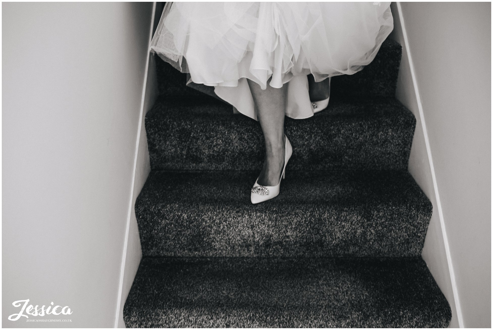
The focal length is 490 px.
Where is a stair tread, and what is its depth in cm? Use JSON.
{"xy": [286, 294], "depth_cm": 128.4}
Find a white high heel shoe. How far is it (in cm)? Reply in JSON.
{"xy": [270, 189], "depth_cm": 138.7}
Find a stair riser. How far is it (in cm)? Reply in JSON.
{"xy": [303, 137], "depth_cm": 147.4}
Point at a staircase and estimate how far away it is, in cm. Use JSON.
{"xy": [288, 229], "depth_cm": 135.5}
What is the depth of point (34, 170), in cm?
90.8
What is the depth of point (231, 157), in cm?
150.2
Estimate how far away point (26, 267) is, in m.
0.899
